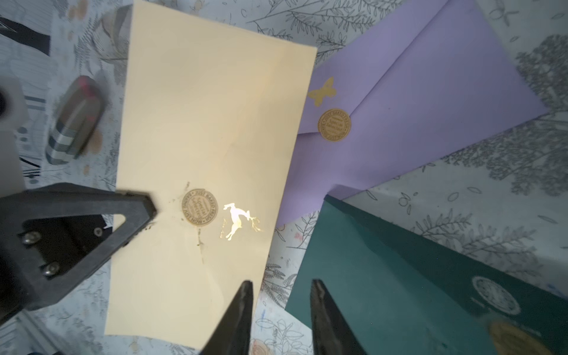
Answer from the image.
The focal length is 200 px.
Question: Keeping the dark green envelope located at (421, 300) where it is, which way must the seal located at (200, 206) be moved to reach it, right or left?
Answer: right

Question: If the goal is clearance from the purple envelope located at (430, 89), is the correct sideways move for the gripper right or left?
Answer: left

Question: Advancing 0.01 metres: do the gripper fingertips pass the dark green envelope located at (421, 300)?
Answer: no

